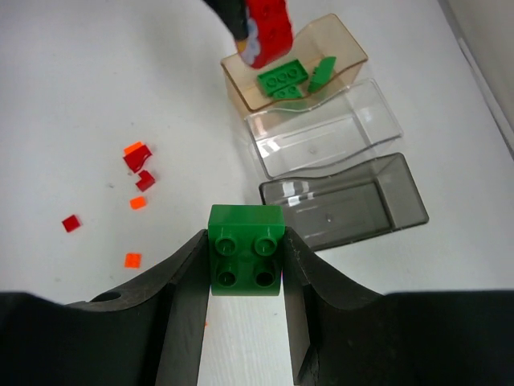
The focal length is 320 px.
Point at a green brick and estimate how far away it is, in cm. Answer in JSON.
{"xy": [245, 232], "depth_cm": 13.2}
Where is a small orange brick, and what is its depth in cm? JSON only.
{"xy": [132, 259], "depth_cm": 36.3}
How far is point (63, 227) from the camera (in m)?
0.37
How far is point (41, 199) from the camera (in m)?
0.38
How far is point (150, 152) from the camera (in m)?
0.40
